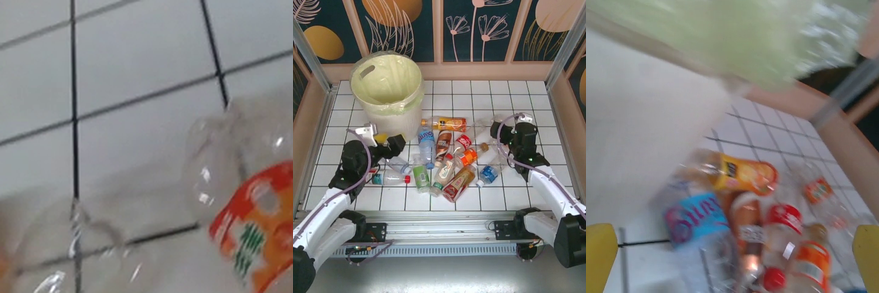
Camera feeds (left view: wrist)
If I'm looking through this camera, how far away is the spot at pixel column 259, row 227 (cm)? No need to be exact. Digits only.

23

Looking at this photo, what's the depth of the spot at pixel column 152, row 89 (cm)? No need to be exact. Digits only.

36

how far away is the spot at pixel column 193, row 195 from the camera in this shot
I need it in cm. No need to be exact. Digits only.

28

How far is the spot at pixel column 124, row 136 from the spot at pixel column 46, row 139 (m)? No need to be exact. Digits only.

0.06

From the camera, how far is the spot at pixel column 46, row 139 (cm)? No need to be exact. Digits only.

37

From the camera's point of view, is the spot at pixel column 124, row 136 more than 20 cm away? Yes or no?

Yes.

